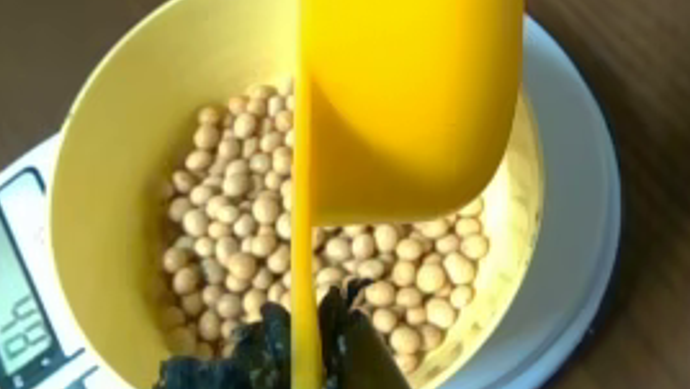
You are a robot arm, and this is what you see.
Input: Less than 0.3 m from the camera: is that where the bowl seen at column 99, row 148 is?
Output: Yes
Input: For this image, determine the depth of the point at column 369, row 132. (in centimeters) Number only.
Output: 10.5
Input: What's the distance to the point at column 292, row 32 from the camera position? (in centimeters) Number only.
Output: 23.5
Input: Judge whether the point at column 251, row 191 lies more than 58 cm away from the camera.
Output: No
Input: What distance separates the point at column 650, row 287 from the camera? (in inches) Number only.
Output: 10.2
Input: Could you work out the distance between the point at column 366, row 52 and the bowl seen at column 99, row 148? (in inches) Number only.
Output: 5.3
